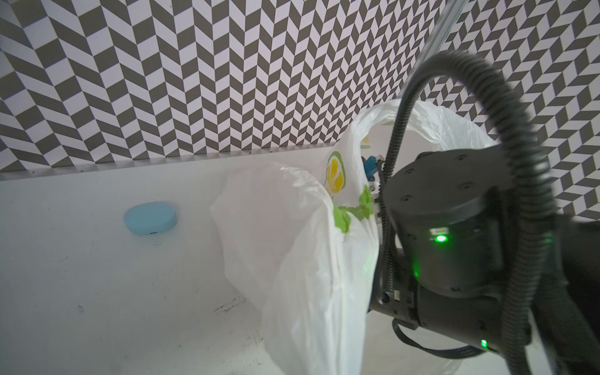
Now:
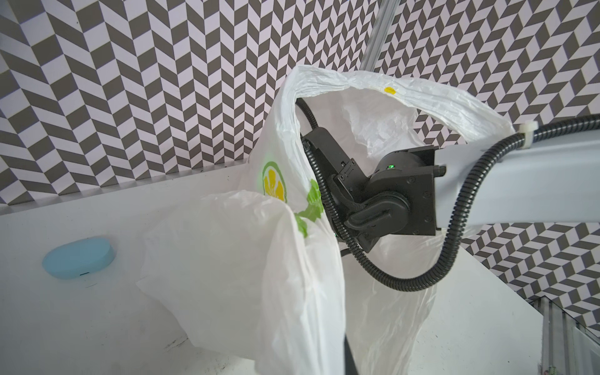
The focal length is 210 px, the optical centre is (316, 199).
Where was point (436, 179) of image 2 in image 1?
moved
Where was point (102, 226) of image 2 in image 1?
[167, 192]
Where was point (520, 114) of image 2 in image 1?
[594, 135]
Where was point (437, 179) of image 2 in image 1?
moved
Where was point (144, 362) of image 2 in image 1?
[199, 318]
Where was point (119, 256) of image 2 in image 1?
[181, 222]
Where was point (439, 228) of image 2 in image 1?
moved
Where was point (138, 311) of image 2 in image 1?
[195, 273]
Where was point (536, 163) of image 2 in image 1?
moved
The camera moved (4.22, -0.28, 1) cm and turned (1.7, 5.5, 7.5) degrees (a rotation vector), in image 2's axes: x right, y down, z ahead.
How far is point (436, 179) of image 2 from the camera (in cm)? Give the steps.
In image 1: it moved, so can't triangulate
Depth ≈ 14.8 cm
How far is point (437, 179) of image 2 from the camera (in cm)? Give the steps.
In image 1: it moved, so can't triangulate
Depth ≈ 14.8 cm
